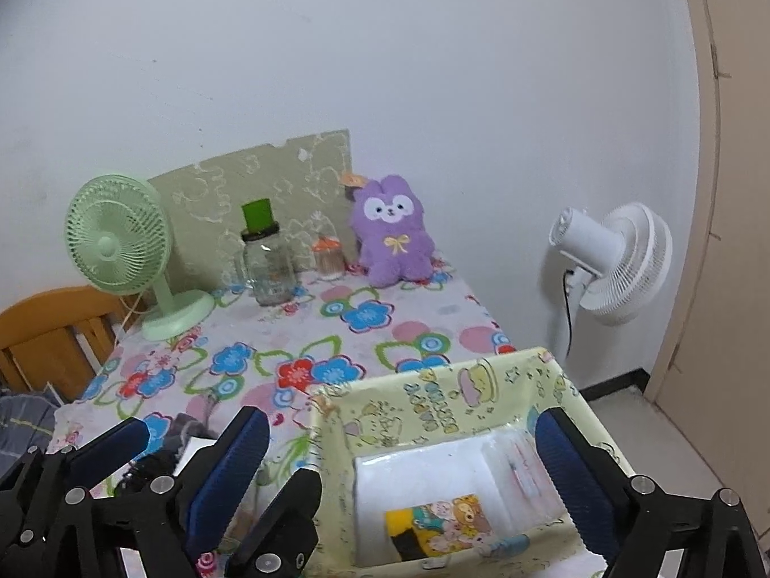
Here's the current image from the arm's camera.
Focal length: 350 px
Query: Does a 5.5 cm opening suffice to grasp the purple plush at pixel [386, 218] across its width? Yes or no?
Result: no
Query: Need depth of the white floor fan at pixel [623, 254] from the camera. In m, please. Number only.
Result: 0.623
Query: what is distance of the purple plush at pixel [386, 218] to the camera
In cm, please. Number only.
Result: 61.2
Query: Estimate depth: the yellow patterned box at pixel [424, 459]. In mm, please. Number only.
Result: 299
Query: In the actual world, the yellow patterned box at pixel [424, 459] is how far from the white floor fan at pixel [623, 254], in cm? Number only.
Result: 60.9
